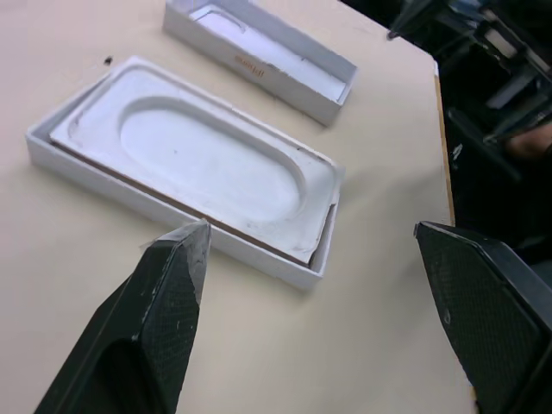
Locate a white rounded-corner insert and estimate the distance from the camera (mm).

(x=208, y=154), 200 millimeters

